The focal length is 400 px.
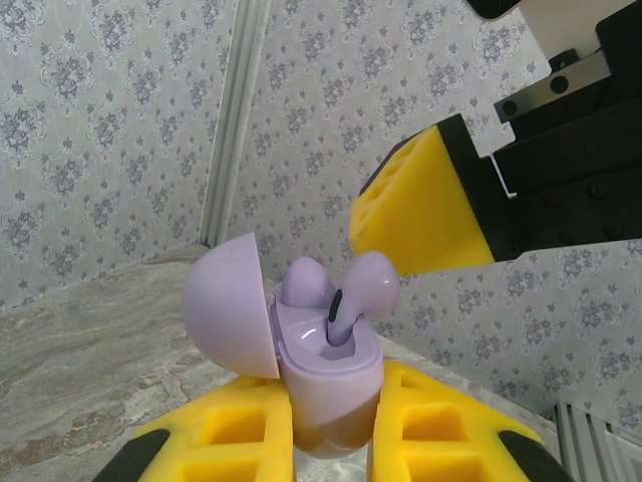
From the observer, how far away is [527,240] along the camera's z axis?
6.31 inches

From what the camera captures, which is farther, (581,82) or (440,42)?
(440,42)

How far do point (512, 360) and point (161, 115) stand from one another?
2.348ft

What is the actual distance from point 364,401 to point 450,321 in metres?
0.672

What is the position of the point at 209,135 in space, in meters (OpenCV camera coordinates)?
(-0.225, -0.205, 0.756)

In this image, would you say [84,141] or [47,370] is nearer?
[47,370]

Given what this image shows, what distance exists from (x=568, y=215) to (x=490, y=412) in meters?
0.105

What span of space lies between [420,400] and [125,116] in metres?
0.634

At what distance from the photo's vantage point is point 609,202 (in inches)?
5.14

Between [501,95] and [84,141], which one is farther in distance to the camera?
[501,95]

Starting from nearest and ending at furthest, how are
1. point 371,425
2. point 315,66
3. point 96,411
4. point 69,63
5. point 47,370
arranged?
point 371,425, point 96,411, point 47,370, point 69,63, point 315,66

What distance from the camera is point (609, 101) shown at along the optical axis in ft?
0.432

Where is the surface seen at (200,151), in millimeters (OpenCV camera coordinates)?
(-240, -172, 749)

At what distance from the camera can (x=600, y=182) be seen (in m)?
0.130

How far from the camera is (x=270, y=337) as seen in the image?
68 mm

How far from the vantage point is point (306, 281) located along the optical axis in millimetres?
94

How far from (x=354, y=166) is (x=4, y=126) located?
1.621ft

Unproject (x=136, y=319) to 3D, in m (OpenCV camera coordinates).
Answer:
(-0.268, 0.111, 0.556)

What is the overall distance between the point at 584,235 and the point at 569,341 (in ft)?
1.934

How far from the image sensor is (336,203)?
738mm

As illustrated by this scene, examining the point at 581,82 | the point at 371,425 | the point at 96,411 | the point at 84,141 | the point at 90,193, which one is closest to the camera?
the point at 371,425

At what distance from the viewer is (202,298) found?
73 millimetres

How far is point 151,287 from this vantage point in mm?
633
